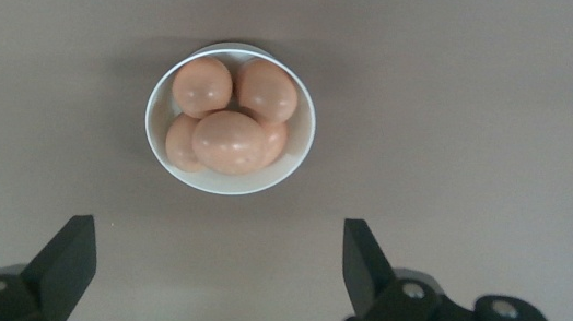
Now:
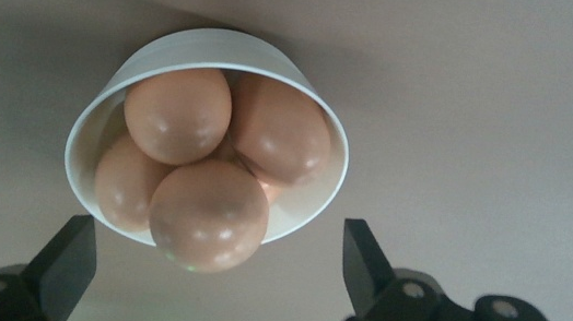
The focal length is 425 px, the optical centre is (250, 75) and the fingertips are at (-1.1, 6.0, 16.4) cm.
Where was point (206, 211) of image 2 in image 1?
[223, 134]
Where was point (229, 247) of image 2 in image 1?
[242, 154]
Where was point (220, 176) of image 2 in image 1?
[230, 117]
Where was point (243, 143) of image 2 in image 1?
[243, 100]
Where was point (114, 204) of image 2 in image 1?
[178, 157]
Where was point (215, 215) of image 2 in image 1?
[229, 136]
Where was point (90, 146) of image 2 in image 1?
[161, 128]
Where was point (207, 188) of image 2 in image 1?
[222, 122]
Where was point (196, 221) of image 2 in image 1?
[218, 140]
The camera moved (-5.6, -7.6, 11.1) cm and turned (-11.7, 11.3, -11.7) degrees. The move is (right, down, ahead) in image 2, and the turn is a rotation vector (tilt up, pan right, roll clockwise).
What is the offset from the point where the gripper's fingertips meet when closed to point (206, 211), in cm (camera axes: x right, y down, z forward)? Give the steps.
In image 1: (223, 134)
Lens distortion: small
With the camera's turn undone = (223, 134) rotated by (11.7, -11.3, 11.7) degrees = (134, 32)
Parallax in y = 32 - 211 = -179 px
Pixels from centre = 32 - 75 = -43 px
Depth = (focal length * move down - pixels from centre * move ahead) / parallax = (425 * (-7.6) - (-43) * 11.1) / (-179) = (-3230 - (-477.3)) / (-179) = -2752.7 / (-179) = 15.4 cm
Right of the camera = (x - centre x) * depth / focal length = (206 - 250) * 15.4 / 425 = -1.6 cm
Down from the camera = (y - centre y) * depth / focal length = (211 - 75) * 15.4 / 425 = 4.9 cm
From the fingertips = (right, down, depth) - fingertips = (-1.6, 4.9, 15.4) - (-1.1, 6.0, 16.4) = (-0.5, -1.1, -1.0) cm
If I closed now, would that point be between the fingertips? maybe
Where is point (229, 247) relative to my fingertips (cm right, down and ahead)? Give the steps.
In image 1: (242, 154)
Lens distortion: small
With the camera's turn undone = (242, 154) rotated by (11.7, -11.3, 11.7) degrees = (151, 56)
Parallax in y = 56 - 247 = -191 px
Pixels from centre = 56 - 75 = -19 px
Depth = (focal length * move down - pixels from centre * move ahead) / parallax = (425 * (-7.6) - (-19) * 11.1) / (-191) = (-3230 - (-210.9)) / (-191) = -3019.1 / (-191) = 15.8 cm
Right of the camera = (x - centre x) * depth / focal length = (229 - 250) * 15.8 / 425 = -0.8 cm
Down from the camera = (y - centre y) * depth / focal length = (247 - 75) * 15.8 / 425 = 6.4 cm
From the fingertips = (right, down, depth) - fingertips = (-0.8, 6.4, 15.8) - (-1.1, 6.0, 16.4) = (0.3, 0.4, -0.6) cm
If I closed now, would that point be between the fingertips? yes
